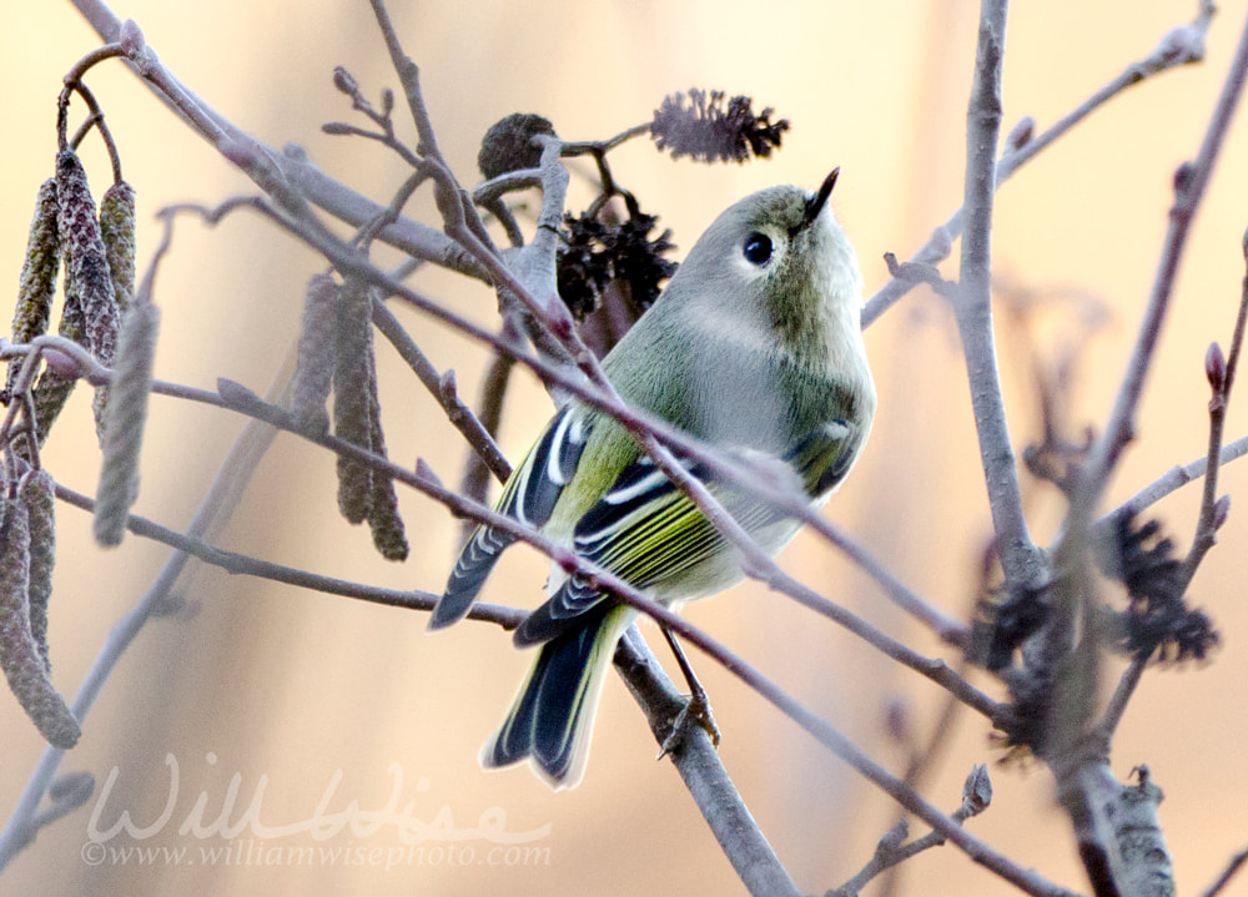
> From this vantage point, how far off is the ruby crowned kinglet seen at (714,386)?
Approximately 27.4 centimeters.
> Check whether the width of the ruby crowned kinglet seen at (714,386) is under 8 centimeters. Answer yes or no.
yes
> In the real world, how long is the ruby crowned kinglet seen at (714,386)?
I make the ruby crowned kinglet seen at (714,386) about 10.0 centimeters.
